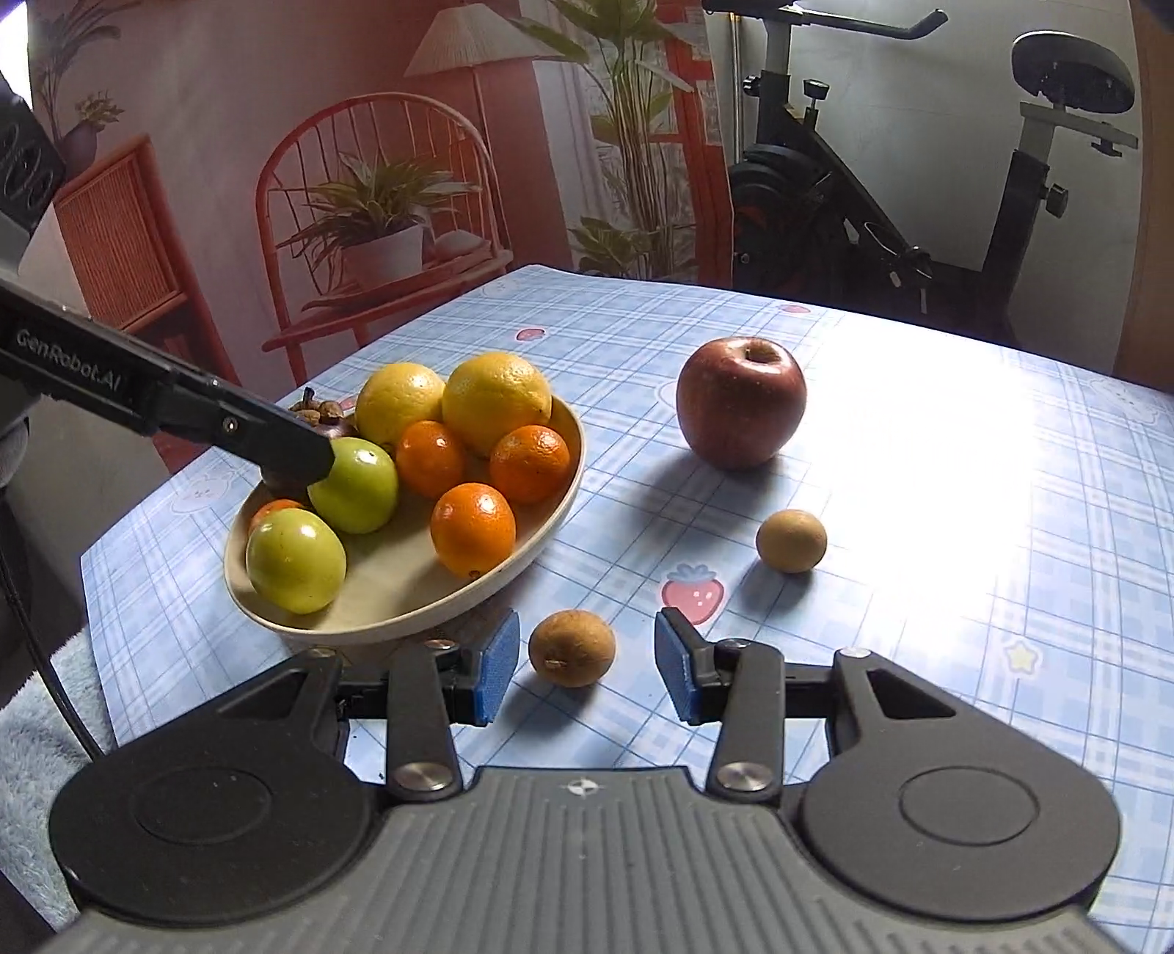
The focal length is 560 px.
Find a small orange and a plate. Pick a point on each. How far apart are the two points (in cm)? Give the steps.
Small orange: pixel (532, 459), depth ≈ 24.2 cm
Plate: pixel (397, 591), depth ≈ 23.0 cm
Difference in the image plane ≈ 8.2 cm
Depth difference = 24.2 − 23.0 = 1.2 cm
Distance = √(difference in the image plane² + depth difference²) = √(8.2² + 1.2²) = 8.3 cm
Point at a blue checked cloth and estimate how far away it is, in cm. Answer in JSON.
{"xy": [992, 494], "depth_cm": 21.5}
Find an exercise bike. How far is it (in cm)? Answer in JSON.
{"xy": [813, 236], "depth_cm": 101.1}
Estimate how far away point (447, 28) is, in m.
0.667
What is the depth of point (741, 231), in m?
1.150
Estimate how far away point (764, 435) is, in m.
0.238
